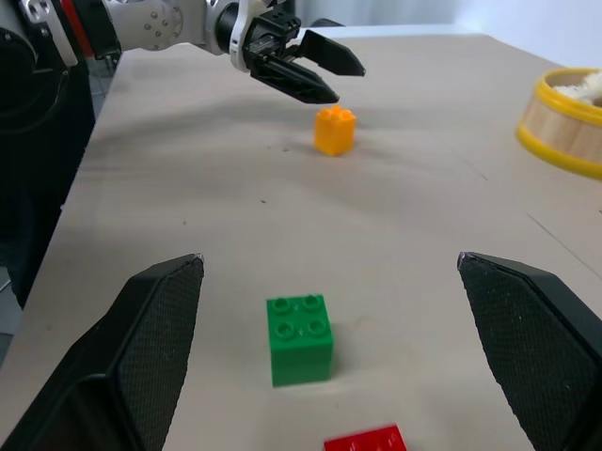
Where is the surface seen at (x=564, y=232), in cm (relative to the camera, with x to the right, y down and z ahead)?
(21.1, 0.6, 29.2)

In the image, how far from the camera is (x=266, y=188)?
0.322 metres

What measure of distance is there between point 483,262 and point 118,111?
457 mm

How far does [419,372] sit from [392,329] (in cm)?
2.9

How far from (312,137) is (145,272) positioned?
1.102ft

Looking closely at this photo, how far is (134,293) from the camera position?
2.84 inches

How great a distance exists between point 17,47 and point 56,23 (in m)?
0.037

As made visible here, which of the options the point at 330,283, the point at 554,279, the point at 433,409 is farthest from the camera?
the point at 330,283

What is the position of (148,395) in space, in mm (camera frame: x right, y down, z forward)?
(-27, 30, 66)

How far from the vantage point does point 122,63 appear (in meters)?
0.576

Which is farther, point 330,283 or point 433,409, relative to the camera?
point 330,283

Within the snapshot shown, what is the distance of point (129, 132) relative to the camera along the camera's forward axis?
0.398 metres

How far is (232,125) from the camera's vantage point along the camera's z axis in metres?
0.412

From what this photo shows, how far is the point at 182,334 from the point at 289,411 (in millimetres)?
118

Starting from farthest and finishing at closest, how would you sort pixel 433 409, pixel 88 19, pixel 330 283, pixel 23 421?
1. pixel 88 19
2. pixel 330 283
3. pixel 433 409
4. pixel 23 421

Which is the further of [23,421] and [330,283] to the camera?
[330,283]

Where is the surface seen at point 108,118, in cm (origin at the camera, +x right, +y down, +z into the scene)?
(-21.6, -12.2, 42.3)

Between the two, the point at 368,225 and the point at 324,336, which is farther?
the point at 368,225

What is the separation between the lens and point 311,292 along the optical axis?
0.235 meters

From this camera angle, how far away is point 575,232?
0.293 m

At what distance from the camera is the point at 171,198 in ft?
1.018

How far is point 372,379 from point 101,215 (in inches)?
9.30

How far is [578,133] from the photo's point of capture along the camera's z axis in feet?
1.197
